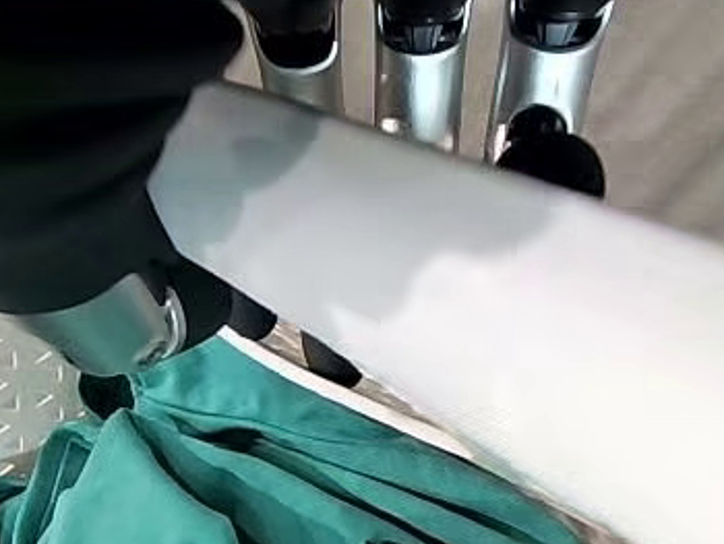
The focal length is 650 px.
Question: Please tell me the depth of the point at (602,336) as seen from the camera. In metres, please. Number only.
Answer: 0.060

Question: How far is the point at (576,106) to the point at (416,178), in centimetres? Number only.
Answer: 5.9

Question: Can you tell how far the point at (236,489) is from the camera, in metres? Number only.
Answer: 0.154

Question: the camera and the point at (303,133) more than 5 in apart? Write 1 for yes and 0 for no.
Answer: 0

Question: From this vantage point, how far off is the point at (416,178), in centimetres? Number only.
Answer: 6.9

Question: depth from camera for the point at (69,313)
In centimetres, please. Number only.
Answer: 8.0

